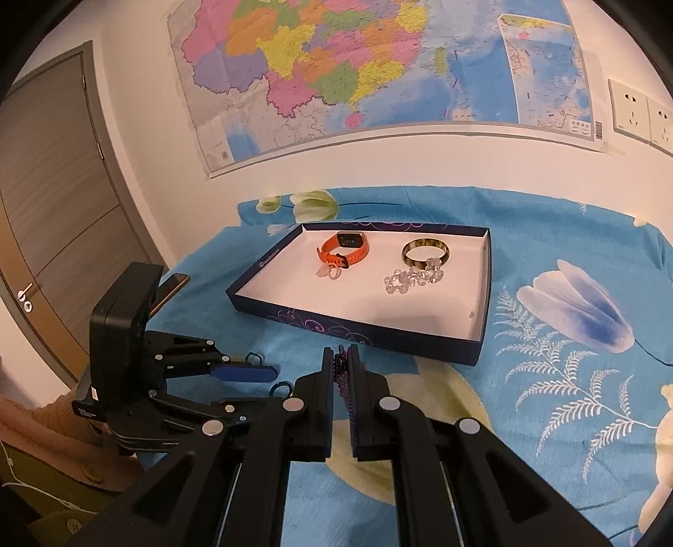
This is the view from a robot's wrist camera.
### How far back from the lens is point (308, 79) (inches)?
Roughly 14 inches.

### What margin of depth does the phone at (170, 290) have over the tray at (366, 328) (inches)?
by 8 inches

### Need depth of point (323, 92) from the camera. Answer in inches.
Its depth is about 14 inches.

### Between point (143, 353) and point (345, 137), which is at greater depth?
That's point (345, 137).

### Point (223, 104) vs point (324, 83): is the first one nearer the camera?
No.

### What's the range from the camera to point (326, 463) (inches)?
Estimated at 6 inches.

